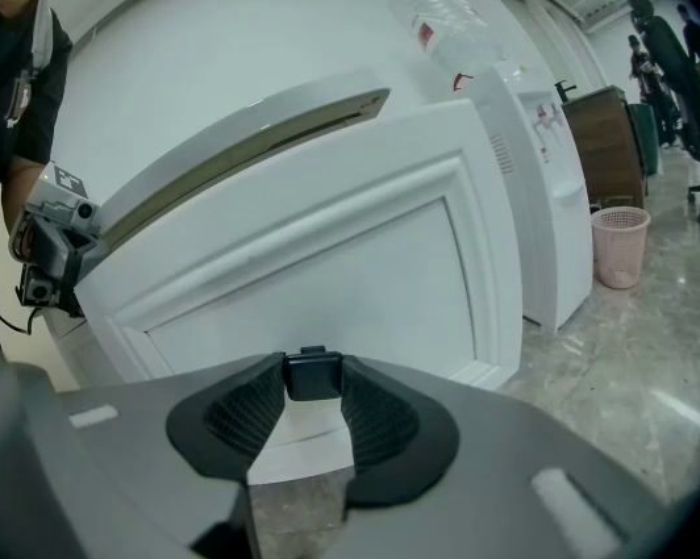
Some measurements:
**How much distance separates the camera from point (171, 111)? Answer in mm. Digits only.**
469

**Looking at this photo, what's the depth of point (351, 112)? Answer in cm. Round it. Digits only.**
24

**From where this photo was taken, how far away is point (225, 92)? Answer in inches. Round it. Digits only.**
20

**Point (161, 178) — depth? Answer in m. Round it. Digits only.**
0.18

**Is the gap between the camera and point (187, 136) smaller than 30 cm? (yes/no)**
No.

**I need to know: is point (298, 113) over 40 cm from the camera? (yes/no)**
No.

